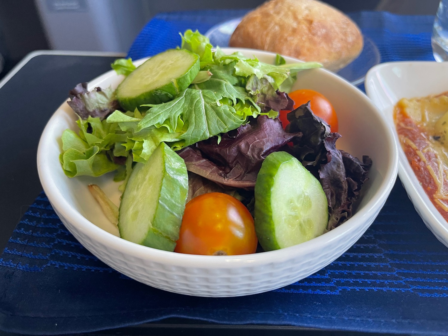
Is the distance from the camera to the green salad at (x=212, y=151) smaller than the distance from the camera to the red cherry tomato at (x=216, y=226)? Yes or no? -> No
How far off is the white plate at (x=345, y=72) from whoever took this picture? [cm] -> Around 30.8 cm.
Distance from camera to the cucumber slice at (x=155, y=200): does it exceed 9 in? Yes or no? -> No
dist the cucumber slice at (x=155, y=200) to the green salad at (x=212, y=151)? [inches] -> The distance is about 1.7 in.
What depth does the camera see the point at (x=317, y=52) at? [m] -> About 0.291 m from the camera.
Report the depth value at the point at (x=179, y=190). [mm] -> Around 160 mm.
